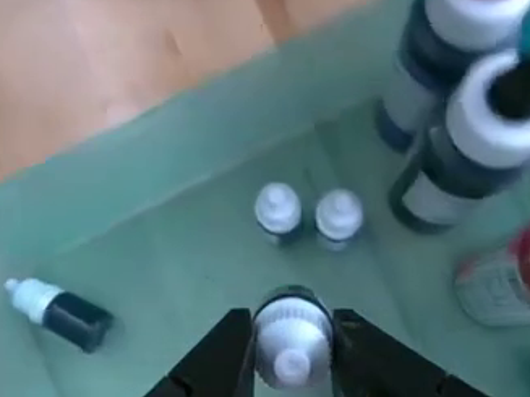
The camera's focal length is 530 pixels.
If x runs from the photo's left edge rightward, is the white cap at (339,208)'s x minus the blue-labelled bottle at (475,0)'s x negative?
yes

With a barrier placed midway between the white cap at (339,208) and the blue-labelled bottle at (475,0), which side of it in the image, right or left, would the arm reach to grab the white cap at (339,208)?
left

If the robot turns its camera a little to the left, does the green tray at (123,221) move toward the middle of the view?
yes

